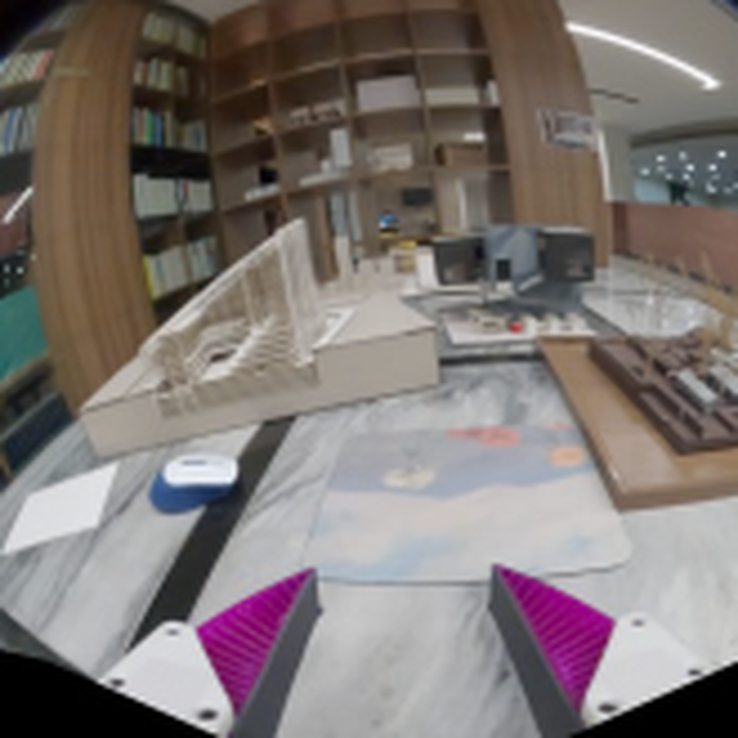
* **deeper of the big table @ (485,395) and the mouse @ (199,476):** the big table
* **distance from camera to the white building model @ (275,346):** 492 mm
* **the board @ (722,400) distance to camera:** 320 mm
* **the spot at (619,243) z-depth:** 5380 mm
* **the spot at (512,96) camera range:** 2104 mm
